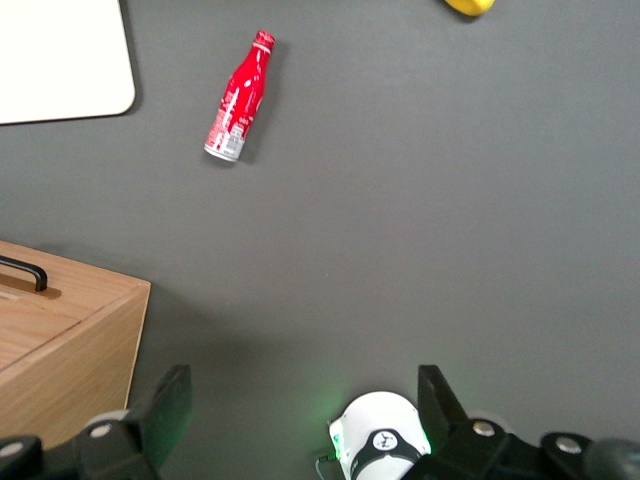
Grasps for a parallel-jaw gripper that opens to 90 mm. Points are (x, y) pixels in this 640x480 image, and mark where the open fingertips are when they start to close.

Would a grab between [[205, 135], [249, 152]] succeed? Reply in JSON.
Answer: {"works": false, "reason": "off_balance"}

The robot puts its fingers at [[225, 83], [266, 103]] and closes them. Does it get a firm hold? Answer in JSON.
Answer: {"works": true}

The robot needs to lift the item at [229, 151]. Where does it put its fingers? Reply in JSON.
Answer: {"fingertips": [[222, 87], [266, 107]]}

